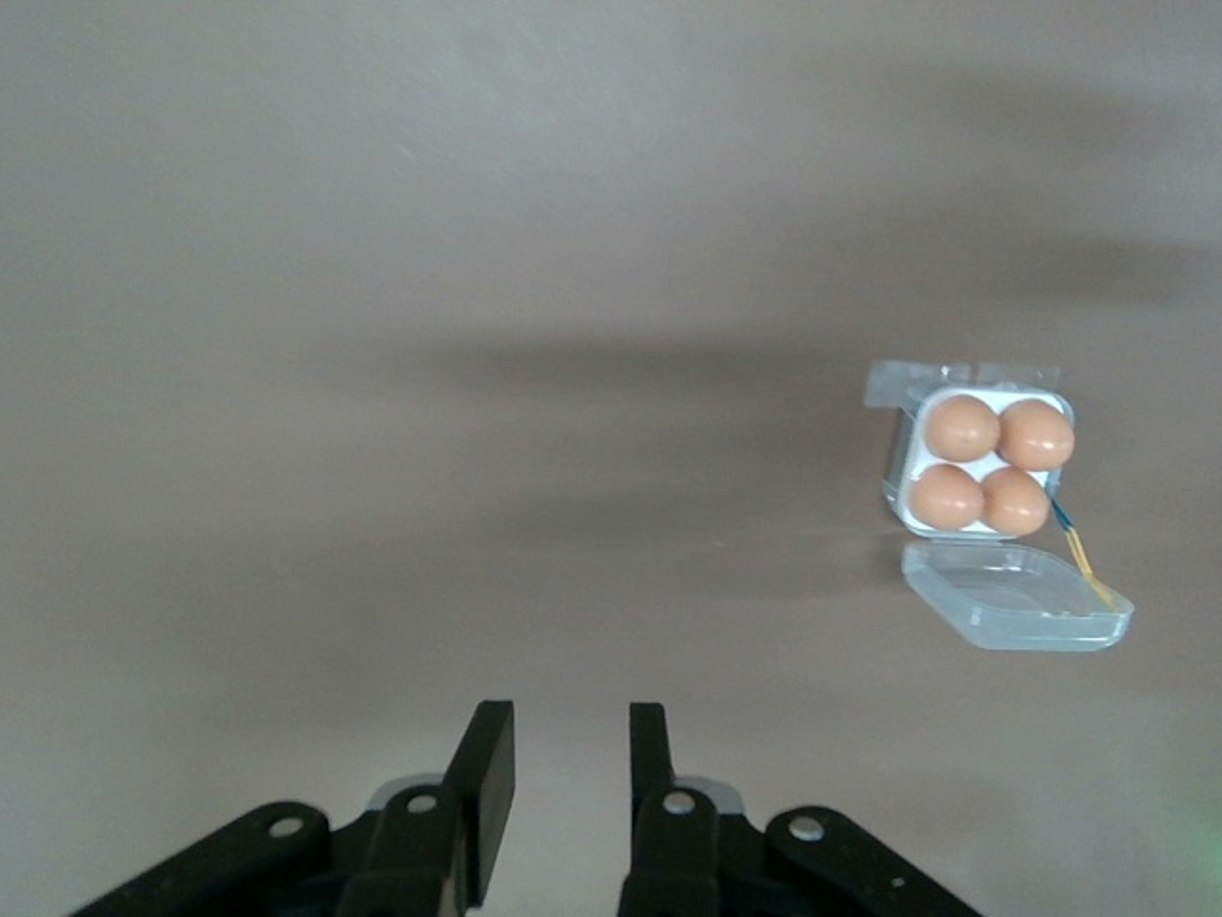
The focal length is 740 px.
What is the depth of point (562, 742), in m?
0.55
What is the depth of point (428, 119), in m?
0.40
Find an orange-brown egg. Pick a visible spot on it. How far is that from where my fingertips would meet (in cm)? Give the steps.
Where the fingertips would meet: pixel (570, 746), depth ≈ 16.4 cm
Orange-brown egg: pixel (1016, 501), depth ≈ 45.9 cm
Forward = object depth − fingertip depth = 45.9 − 16.4 = 29.5 cm
Right of the fingertips ≈ 26.0 cm
Down from the fingertips ≈ -4.1 cm
Distance = √(forward² + right² + down²) = √(29.5² + 26.0² + (-4.1)²) = 39.5 cm
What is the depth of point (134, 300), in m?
0.42
